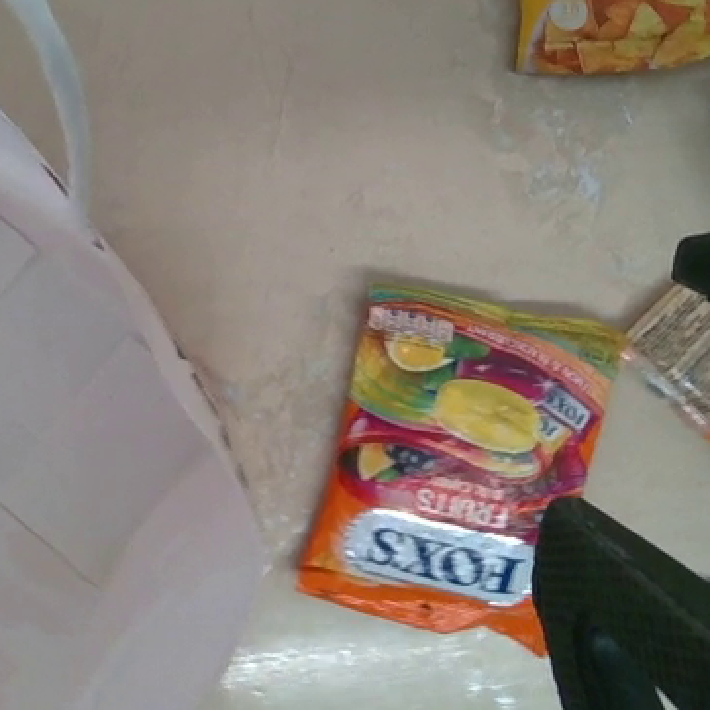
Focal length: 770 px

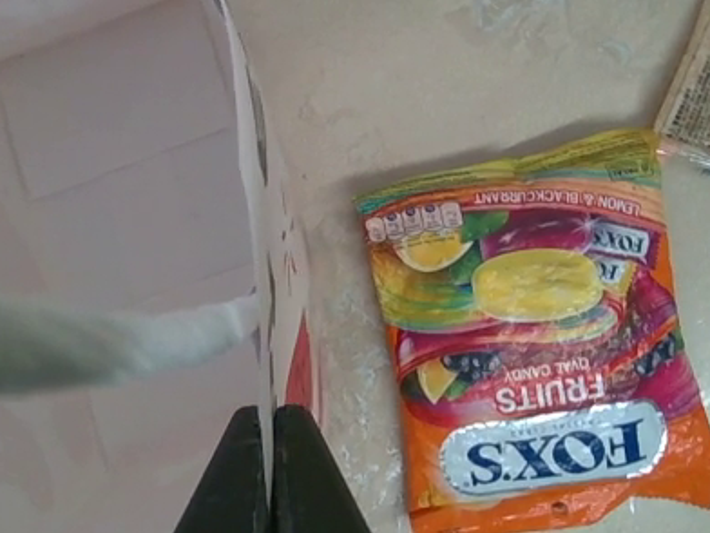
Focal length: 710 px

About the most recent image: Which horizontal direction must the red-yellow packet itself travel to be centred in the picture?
Left.
